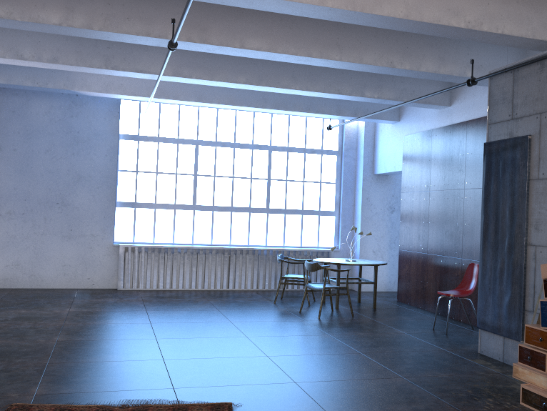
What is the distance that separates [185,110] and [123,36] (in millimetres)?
5694

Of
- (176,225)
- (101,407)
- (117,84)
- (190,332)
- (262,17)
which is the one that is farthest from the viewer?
(176,225)

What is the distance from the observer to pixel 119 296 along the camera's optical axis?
1141 cm

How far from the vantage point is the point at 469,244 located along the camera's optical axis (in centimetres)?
951

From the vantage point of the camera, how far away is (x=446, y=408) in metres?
5.13

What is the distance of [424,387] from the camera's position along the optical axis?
5.79 metres

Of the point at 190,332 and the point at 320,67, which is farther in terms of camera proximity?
the point at 320,67

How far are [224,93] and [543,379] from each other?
7.80m

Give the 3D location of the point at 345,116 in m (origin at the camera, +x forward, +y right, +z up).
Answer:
(11.95, 1.36, 1.70)

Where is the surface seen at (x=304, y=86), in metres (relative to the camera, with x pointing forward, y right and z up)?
(9.71, 0.48, 1.82)

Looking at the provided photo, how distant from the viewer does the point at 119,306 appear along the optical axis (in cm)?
1016

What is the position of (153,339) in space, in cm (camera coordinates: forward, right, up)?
(770, -143, -160)

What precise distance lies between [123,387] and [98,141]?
7.66m

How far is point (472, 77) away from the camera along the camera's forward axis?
25.0 ft

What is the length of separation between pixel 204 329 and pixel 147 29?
382cm

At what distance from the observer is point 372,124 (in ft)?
43.9

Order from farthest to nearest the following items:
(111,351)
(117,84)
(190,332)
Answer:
(117,84) → (190,332) → (111,351)

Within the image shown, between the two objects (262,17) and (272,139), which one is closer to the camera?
(262,17)

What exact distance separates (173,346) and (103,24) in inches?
144

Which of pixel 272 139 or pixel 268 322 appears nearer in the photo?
pixel 268 322

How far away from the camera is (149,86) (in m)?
11.1

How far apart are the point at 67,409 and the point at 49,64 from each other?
5539 mm

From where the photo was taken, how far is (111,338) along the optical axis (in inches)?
302
